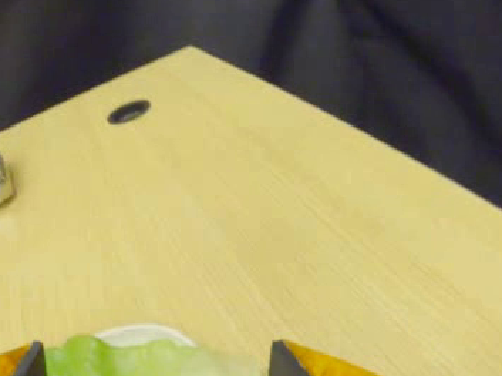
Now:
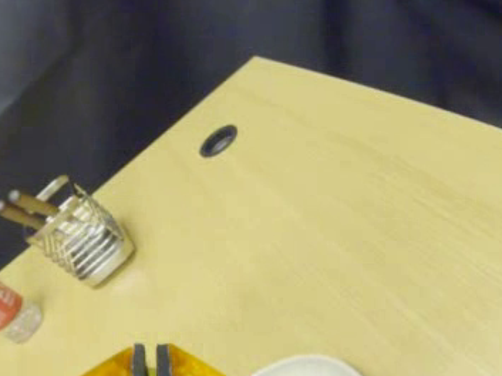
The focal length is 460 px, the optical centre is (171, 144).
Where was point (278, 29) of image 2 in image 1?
[223, 27]
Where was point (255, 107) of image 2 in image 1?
[176, 91]
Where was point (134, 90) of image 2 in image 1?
[61, 49]
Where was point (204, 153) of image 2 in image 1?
[111, 120]
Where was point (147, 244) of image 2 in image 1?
[27, 191]
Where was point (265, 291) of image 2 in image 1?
[125, 258]
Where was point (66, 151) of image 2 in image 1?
out of view
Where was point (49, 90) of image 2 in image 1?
out of view
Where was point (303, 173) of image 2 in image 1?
[198, 156]
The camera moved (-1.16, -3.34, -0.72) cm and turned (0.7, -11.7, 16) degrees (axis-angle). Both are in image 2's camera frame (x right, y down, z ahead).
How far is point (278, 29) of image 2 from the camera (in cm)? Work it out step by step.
Same point in image 1: (223, 27)
Lens distortion: too large to triangulate
Depth: about 84.4 cm
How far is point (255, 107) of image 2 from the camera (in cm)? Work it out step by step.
Same point in image 1: (176, 91)
Lens distortion: too large to triangulate
Depth: about 60.6 cm
